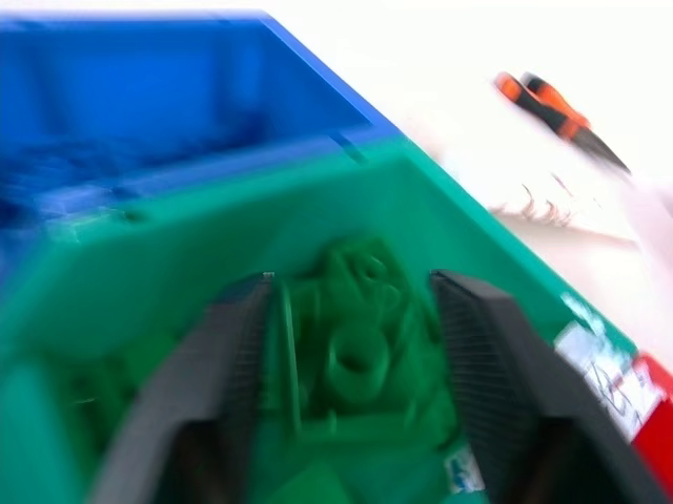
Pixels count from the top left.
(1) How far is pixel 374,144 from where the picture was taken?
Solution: Approximately 0.172 meters.
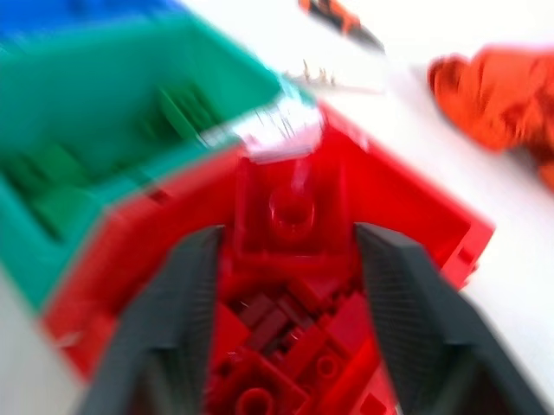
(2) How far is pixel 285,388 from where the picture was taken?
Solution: Approximately 0.139 meters.
